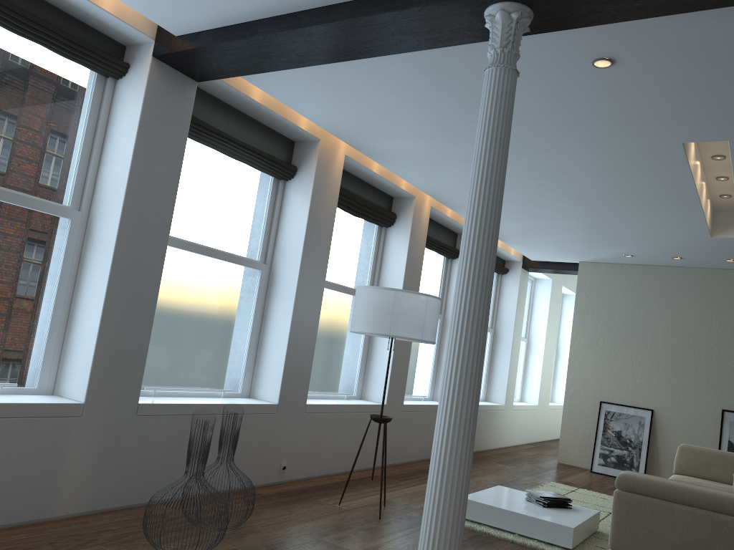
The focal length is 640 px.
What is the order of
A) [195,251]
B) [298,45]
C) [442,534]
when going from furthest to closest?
1. [195,251]
2. [298,45]
3. [442,534]

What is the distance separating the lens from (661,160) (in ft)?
16.0

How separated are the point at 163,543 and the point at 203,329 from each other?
6.03 ft

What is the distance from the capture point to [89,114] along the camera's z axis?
4129 mm

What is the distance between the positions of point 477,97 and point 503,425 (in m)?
7.02

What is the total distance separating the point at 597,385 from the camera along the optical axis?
9.14 meters

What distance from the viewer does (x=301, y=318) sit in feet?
18.2

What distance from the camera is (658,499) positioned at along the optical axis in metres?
3.96

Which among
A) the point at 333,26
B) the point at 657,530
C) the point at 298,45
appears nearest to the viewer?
the point at 333,26

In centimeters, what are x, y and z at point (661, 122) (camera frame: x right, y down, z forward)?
(194, -101, 418)

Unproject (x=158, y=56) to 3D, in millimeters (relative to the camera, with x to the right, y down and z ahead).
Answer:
(-1337, -1401, 4067)

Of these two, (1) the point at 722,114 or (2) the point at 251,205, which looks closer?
(1) the point at 722,114

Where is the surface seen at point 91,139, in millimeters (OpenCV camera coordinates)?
(-1801, -887, 4153)

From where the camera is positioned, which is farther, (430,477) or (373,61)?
(373,61)

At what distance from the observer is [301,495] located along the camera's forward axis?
5.15 metres

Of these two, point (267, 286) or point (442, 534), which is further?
point (267, 286)

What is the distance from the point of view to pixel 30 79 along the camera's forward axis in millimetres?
3805

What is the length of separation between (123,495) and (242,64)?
287 cm

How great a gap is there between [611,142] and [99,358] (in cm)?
382

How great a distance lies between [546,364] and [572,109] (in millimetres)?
8367

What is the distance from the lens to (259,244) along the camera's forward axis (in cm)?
559

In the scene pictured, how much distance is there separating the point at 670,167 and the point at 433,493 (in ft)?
11.8

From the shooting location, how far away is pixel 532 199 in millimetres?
6522
